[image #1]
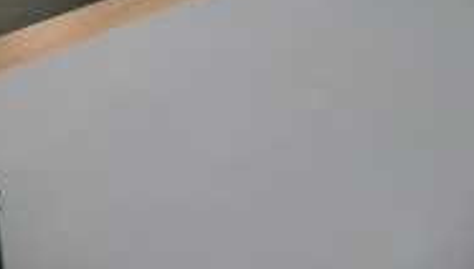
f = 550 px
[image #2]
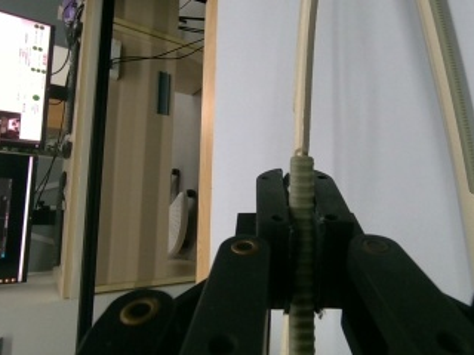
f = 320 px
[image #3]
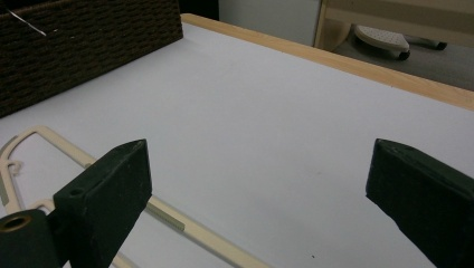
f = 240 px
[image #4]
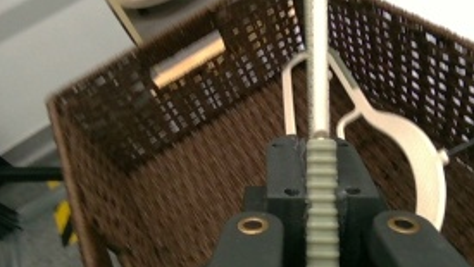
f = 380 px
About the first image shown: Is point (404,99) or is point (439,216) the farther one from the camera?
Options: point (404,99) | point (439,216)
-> point (404,99)
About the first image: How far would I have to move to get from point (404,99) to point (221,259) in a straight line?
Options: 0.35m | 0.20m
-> 0.20m
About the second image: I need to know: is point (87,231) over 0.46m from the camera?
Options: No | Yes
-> Yes
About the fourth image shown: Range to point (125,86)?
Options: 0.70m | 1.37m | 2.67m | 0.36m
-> 0.36m
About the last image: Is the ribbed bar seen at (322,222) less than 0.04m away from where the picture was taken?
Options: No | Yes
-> No
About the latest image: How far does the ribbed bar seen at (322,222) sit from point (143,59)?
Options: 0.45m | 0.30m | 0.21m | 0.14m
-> 0.30m
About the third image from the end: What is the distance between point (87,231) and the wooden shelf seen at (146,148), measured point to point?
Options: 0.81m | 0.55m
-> 0.55m
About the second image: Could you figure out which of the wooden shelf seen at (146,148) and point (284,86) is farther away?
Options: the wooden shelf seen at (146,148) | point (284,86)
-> the wooden shelf seen at (146,148)
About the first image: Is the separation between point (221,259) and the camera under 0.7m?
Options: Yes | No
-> Yes
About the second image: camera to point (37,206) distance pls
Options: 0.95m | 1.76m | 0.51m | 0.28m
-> 1.76m
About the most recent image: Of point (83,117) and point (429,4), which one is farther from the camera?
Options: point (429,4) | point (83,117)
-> point (429,4)
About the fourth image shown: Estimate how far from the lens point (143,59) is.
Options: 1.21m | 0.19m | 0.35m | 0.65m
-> 0.35m
